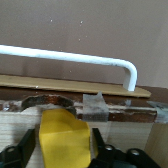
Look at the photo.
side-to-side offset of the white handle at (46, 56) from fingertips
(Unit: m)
Estimate: 0.012m to the left.

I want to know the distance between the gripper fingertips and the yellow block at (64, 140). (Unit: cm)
I estimate 3.1cm.

